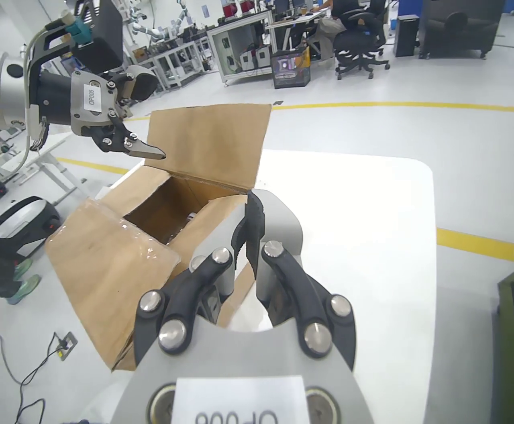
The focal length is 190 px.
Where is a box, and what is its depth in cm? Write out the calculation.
Position in the image: (109, 253)
Endpoints: (80, 319), (223, 104)
Size in the image = sqrt((223 - 80)**2 + (319 - 104)**2) = 258 px
Real size ~ 34.6 cm
Distance from the camera = focal length * real size / size in the image = 190 * 34.6 / 258 = 25.5 cm
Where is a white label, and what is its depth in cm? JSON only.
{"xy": [91, 93], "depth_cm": 22.8}
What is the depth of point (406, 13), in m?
2.588
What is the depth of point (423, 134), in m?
1.391
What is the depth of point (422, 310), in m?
0.257
